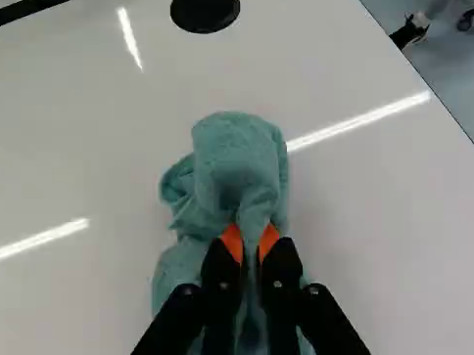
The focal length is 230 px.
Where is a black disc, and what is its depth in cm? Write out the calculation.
Pixel: (204, 9)
Edge pixels: (170, 8), (239, 8)
Apparent span = 239 - 170 = 69 px
Real span ≈ 8.8 cm
Distance = focal length × real span / apparent span = 230 × 8.8 / 69 = 29.3 cm
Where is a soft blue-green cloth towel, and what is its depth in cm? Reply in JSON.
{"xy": [232, 180], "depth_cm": 14.5}
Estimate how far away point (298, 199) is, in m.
0.222
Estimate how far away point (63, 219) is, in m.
0.218
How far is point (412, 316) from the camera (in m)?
0.191
